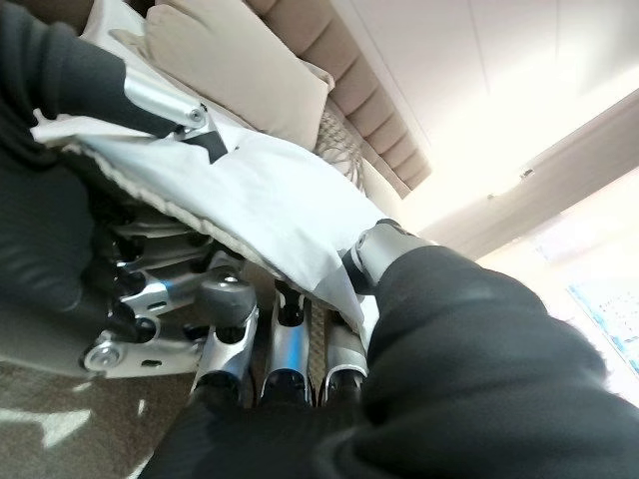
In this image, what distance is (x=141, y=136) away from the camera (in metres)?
0.117

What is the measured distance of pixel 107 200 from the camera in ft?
0.393

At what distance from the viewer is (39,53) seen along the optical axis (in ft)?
0.282

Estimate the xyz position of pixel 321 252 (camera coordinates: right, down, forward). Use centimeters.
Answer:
(0.2, 0.3, 10.8)

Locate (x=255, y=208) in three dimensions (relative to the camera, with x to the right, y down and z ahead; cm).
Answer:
(-2.2, -1.3, 10.9)

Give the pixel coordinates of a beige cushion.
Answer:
(229, 61)

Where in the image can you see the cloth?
[271, 200]

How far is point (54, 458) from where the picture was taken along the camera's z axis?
0.179 metres

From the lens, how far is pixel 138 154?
11.0 centimetres

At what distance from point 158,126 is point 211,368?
9.0 centimetres

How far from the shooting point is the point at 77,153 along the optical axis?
0.347ft

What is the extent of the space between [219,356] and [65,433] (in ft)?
0.577

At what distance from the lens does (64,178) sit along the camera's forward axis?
4.15 inches

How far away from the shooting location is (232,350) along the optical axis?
9.7 centimetres
